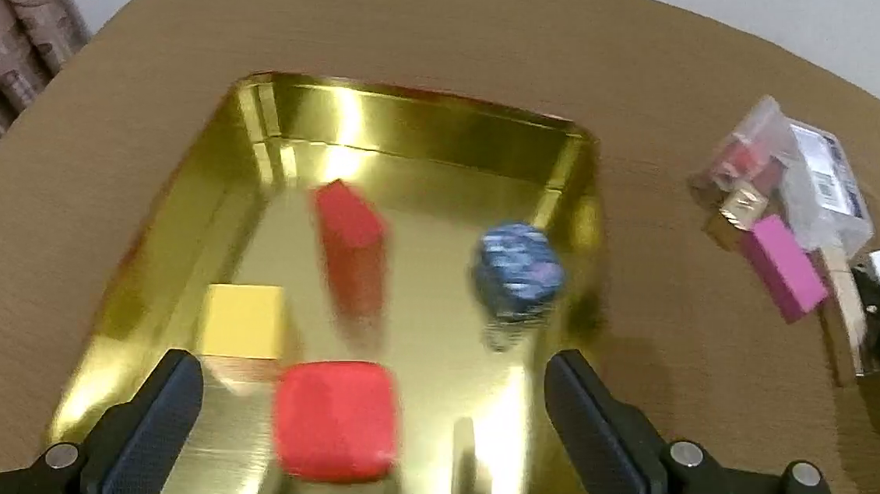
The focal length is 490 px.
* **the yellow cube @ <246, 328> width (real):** 3.4cm.
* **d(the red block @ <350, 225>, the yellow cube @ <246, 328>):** 5.6cm.
